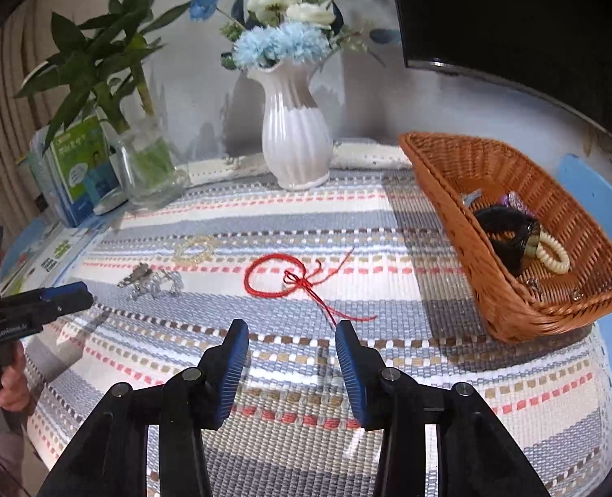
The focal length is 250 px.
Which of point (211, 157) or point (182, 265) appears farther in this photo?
point (211, 157)

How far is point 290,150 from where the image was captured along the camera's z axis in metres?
0.287

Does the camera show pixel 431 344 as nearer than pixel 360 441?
No

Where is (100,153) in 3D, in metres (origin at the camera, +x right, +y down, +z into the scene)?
(-0.572, -0.282, 0.492)

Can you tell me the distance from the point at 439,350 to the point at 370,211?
0.171 metres

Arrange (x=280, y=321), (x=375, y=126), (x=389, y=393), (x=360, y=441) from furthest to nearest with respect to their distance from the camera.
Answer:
1. (x=375, y=126)
2. (x=280, y=321)
3. (x=360, y=441)
4. (x=389, y=393)

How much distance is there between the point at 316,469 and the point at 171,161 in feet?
1.513

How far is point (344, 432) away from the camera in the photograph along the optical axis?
112mm

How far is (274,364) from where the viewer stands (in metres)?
0.152

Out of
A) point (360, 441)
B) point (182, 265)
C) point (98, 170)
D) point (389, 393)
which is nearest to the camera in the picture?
point (389, 393)

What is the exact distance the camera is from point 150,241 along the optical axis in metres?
0.298

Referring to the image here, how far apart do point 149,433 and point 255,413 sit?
0.270ft

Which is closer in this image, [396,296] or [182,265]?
[396,296]

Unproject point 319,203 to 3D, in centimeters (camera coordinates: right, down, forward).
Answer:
(1.6, -5.4, 30.0)

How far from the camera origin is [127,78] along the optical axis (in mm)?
253

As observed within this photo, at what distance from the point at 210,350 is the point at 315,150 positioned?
10.35 inches

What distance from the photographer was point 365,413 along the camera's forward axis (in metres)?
0.064

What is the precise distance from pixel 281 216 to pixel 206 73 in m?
0.359

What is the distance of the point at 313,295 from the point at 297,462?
0.123m

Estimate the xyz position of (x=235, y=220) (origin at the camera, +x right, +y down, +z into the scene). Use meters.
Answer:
(-0.087, -0.035, 0.299)

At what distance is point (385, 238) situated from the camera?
23.2cm

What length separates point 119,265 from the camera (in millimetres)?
269

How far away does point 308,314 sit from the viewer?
0.592 ft
